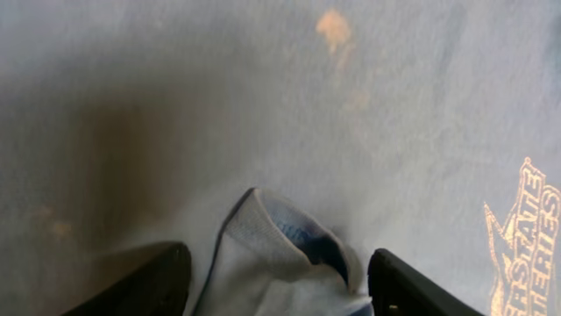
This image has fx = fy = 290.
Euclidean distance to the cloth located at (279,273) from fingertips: 8 millimetres
